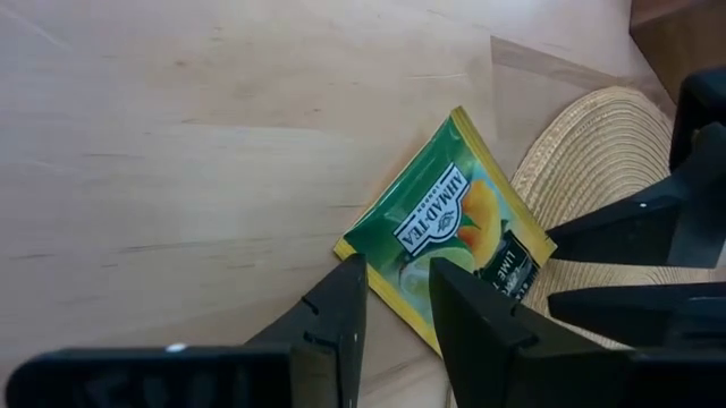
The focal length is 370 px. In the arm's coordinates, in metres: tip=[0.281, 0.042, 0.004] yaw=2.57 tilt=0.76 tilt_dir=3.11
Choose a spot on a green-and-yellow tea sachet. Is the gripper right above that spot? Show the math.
Green-and-yellow tea sachet: at (454, 221)
Spot straight below the gripper: (398, 271)
Gap right in the picture ≈ 0.020 m
Gap up in the picture ≈ 0.014 m
Picture right, in the arm's axes = (cos(yaw), sin(yaw)) = (cos(2.57), sin(2.57)) = (-0.841, 0.541)
Picture up, in the arm's axes = (-sin(yaw), cos(yaw)) = (-0.541, -0.841)
Move = gap right · picture right + gap up · picture up = 0.020 · (-0.841, 0.541) + 0.014 · (-0.541, -0.841) = (-0.024, -0.001) m
Goal = tip + move = (0.281, 0.042) + (-0.024, -0.001) = (0.257, 0.041) m
Length of the move = √((-0.024)² + (-0.001)²) = 0.024 m
Lined up (within 0.02 m)? 0.024 ≥ 0.02, so no
